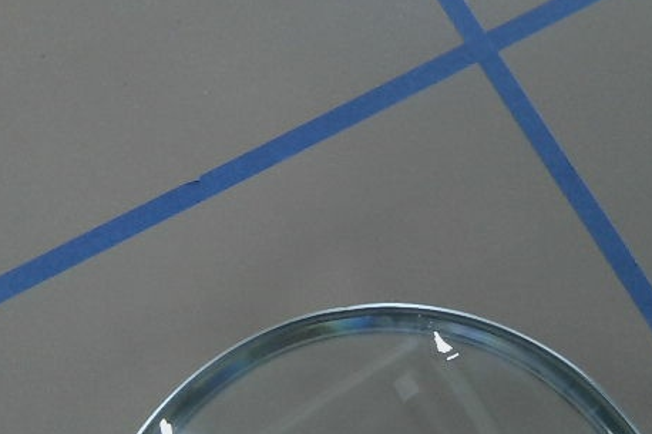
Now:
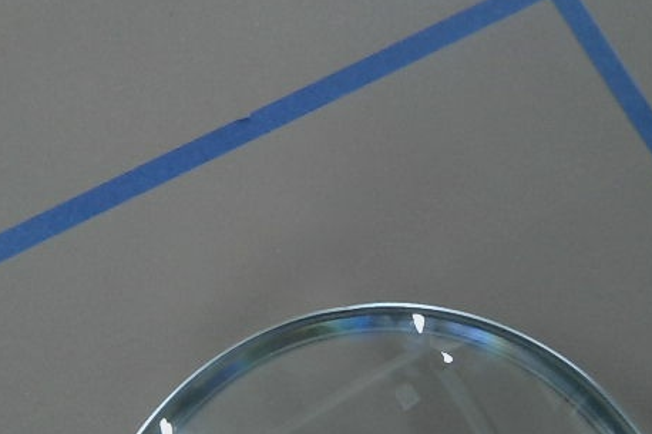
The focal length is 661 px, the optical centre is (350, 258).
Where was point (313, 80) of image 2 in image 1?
[259, 144]
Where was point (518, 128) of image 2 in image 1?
[450, 186]
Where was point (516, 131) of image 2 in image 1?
[447, 189]
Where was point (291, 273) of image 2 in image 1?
[239, 327]
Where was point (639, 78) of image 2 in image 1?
[561, 138]
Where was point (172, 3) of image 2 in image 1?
[126, 73]
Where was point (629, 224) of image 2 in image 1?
[553, 273]
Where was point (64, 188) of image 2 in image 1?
[24, 250]
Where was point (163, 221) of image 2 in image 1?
[118, 279]
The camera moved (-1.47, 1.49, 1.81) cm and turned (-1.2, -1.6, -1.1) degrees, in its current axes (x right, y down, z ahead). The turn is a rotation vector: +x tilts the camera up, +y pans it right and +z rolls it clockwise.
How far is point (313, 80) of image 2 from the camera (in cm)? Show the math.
Match in image 1: (259, 144)
Lens distortion: small
With the camera's turn undone = (259, 144) rotated by (1.2, 1.6, 1.1) degrees = (280, 129)
Parallax in y = 129 - 80 = 49 px
Pixels from centre = 129 - 258 = -129 px
Depth = (focal length * move down - pixels from centre * move ahead) / parallax = (661 * 1.49 - (-129) * 1.81) / 49 = (984.89 - (-233.49)) / 49 = 1218.38 / 49 = 24.9 cm
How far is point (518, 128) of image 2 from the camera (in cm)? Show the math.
Match in image 1: (450, 186)
Lens distortion: small
With the camera's turn undone = (450, 186) rotated by (1.2, 1.6, 1.1) degrees = (471, 174)
Parallax in x = 471 - 518 = -47 px
Pixels from centre = 471 - 350 = 121 px
Depth = (focal length * move right - pixels from centre * move ahead) / parallax = (661 * (-1.47) - 121 * 1.81) / (-47) = (-971.67 - 219.01) / (-47) = -1190.68 / (-47) = 25.3 cm
